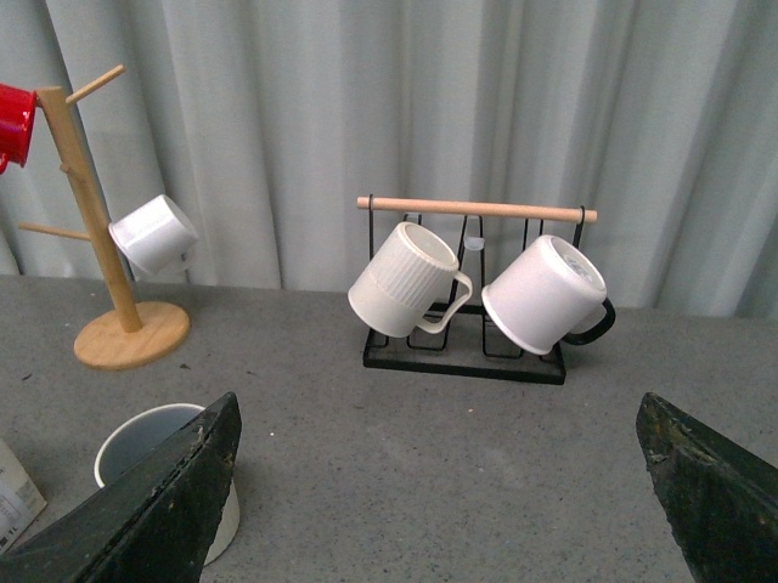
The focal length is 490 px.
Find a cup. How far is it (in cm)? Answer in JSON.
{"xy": [415, 267], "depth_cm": 46.1}
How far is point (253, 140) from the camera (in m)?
0.589
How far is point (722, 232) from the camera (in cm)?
61.4
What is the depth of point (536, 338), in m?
0.467
